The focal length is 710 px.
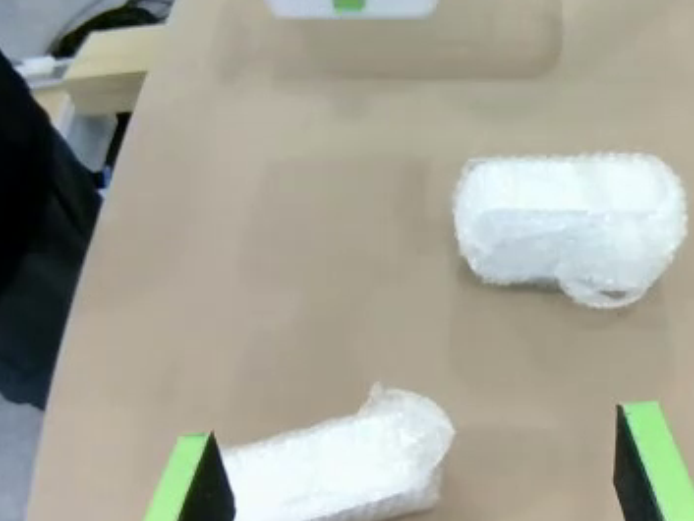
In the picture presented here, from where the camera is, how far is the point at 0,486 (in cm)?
152.4

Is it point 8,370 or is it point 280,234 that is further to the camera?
point 8,370

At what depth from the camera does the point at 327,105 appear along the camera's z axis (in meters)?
0.622

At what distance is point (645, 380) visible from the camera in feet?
1.527

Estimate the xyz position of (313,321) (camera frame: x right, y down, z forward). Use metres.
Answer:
(-0.025, 0.045, 0.527)

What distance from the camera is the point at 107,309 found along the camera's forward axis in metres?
0.558

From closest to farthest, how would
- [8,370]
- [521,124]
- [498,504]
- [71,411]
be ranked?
[498,504] → [71,411] → [521,124] → [8,370]

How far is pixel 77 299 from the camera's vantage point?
22.33 inches

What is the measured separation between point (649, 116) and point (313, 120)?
0.293 m

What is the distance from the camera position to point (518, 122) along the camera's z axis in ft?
1.913

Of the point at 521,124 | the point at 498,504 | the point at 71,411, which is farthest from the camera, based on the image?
the point at 521,124

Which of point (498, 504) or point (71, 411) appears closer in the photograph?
point (498, 504)

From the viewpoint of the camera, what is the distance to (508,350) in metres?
0.493

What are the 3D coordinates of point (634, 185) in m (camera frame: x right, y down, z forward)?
(0.189, -0.049, 0.444)

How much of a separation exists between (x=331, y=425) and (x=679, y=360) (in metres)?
0.253

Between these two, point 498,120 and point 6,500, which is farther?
point 6,500

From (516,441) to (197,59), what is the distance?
463 mm

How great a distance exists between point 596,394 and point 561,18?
36.6 centimetres

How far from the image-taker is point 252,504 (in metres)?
0.390

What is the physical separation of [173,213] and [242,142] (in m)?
0.087

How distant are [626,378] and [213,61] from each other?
1.547ft

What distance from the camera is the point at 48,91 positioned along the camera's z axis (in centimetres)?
187.3

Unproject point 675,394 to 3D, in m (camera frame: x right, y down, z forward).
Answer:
(0.227, 0.095, 0.456)
